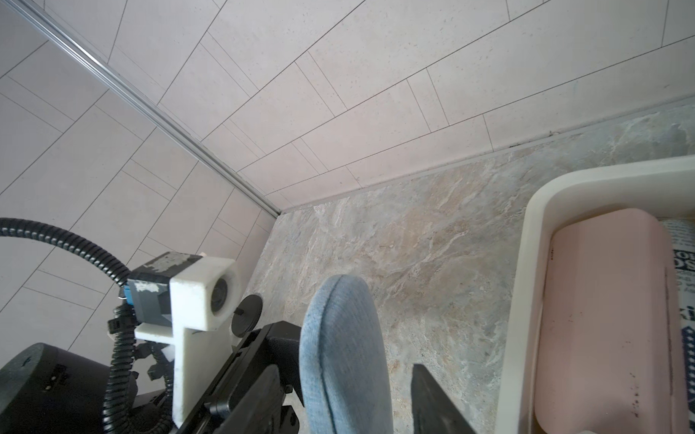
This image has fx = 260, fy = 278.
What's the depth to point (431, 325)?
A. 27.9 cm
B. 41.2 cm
B.

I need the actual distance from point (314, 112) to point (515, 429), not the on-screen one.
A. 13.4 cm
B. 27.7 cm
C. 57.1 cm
C.

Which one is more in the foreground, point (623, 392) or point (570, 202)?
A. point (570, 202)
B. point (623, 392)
B.

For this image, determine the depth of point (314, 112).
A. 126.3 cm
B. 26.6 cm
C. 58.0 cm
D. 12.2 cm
C.

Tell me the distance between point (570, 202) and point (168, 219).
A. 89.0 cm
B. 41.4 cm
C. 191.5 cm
A.

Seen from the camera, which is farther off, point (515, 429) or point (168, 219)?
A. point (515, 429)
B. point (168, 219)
B.

